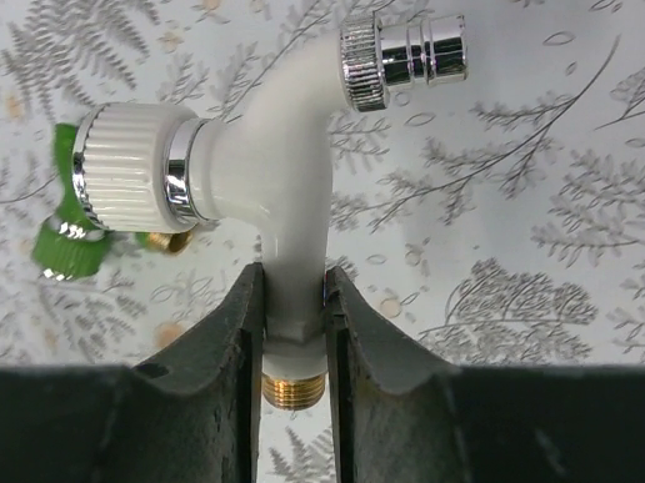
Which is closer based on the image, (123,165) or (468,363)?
(123,165)

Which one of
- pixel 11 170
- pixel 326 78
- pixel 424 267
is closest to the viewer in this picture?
pixel 326 78

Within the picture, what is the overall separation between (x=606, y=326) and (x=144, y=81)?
0.797 ft

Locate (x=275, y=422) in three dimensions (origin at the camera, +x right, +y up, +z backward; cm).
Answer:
(-2.5, -9.6, -26.4)

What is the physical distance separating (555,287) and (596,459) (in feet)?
0.568

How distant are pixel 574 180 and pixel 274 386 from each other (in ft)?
0.420

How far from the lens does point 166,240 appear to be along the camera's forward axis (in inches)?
9.59

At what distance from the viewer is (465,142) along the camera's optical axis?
0.631 ft

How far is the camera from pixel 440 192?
0.201m

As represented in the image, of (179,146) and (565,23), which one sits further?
(565,23)

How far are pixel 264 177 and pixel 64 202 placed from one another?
19.0 cm

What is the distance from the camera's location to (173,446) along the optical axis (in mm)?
52

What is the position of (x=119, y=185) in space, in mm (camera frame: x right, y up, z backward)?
(-53, 15, -125)

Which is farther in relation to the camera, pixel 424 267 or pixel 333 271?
pixel 424 267

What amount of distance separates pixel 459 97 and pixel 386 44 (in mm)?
87

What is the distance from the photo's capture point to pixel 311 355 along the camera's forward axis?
0.143 metres

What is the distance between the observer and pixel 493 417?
3.6cm

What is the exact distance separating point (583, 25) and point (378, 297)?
131 mm

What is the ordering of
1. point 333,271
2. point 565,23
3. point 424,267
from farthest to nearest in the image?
point 424,267 → point 565,23 → point 333,271

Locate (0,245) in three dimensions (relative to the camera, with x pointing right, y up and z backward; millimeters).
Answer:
(-234, -3, -345)

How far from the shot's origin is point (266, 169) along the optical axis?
4.81 inches

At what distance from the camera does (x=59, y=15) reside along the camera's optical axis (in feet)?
0.897

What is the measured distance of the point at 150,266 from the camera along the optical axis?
0.282 meters
